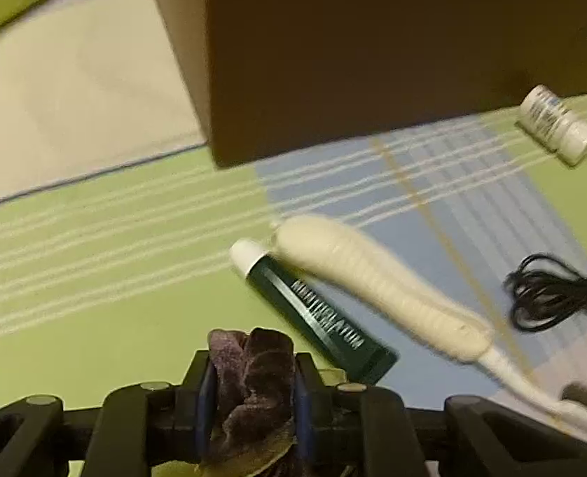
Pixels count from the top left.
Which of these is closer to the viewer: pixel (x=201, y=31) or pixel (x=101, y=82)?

Pixel (x=201, y=31)

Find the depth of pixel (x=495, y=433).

8.7 cm

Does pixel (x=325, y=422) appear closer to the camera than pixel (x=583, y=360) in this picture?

Yes

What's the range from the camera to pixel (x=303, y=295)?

21.0 cm

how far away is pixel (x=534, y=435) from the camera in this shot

8.0 cm

